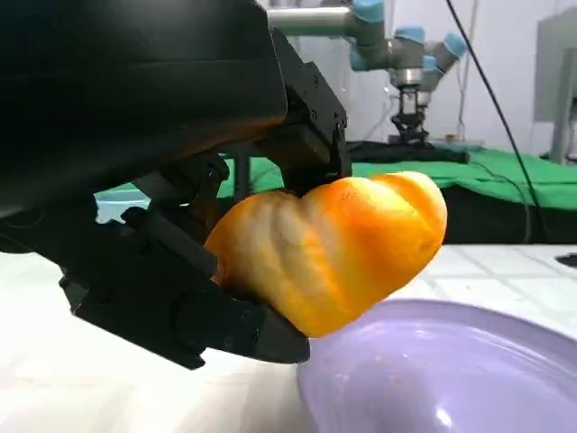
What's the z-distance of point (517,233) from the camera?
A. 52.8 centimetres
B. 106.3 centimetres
A
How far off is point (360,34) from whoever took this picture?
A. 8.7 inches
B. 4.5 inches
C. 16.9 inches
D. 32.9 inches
D
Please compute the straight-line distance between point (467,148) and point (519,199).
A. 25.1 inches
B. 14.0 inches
A
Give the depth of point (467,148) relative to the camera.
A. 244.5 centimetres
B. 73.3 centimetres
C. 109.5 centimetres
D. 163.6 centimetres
C
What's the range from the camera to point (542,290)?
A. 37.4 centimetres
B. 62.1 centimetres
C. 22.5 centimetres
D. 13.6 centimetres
A
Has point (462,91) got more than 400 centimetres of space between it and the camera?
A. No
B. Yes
A
